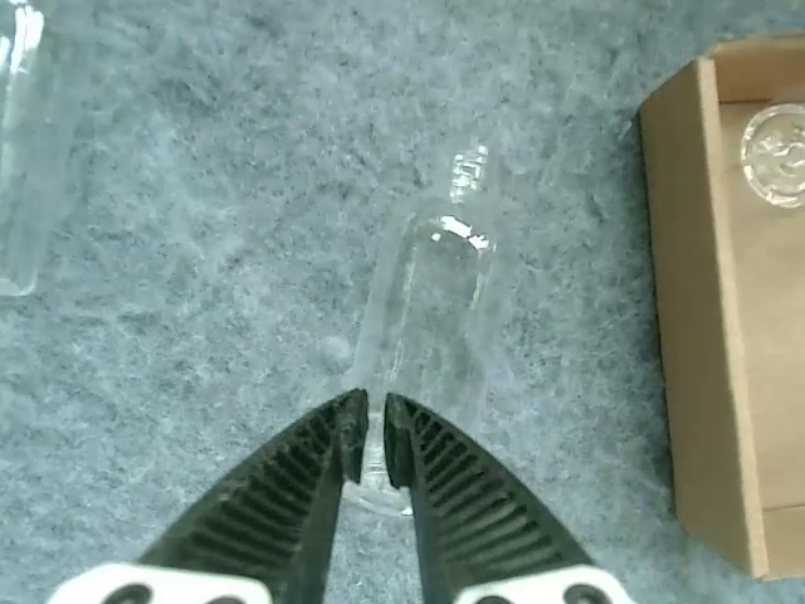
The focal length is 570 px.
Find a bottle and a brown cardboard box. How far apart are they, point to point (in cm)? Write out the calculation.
Bottle: pixel (423, 342), depth ≈ 19.6 cm
Brown cardboard box: pixel (727, 251), depth ≈ 16.2 cm
Offset across the image ≈ 9.1 cm
Depth offset = 19.6 - 16.2 = 3.4 cm
Straight-line distance = sqrt(offset across the image^2 + depth offset^2) = sqrt(9.1^2 + 3.4^2) = 9.7 cm
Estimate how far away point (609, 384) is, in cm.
20.1
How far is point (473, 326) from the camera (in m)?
0.198
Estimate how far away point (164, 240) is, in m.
0.190
